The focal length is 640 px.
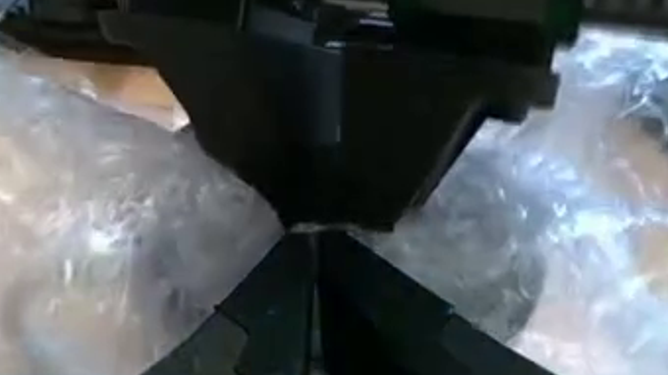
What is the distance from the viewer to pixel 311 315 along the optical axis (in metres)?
0.079

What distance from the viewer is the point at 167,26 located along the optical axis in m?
0.113

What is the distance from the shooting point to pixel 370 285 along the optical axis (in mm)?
83

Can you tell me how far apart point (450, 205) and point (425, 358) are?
7.1 centimetres

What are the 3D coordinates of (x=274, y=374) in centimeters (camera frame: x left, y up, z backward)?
(0.6, -1.8, -6.1)

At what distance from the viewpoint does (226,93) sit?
11.9cm

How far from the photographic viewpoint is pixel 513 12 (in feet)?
0.348

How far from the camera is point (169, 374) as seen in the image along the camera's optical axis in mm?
60

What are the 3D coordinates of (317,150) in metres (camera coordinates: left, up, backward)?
(0.004, 0.007, -0.123)

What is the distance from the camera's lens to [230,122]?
123 millimetres

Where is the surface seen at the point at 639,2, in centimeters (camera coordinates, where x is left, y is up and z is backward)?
(-4.6, 2.8, -10.2)

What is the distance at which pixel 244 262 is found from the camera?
13.9 cm

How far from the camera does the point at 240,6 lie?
0.108 meters

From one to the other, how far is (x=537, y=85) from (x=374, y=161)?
1.23 inches
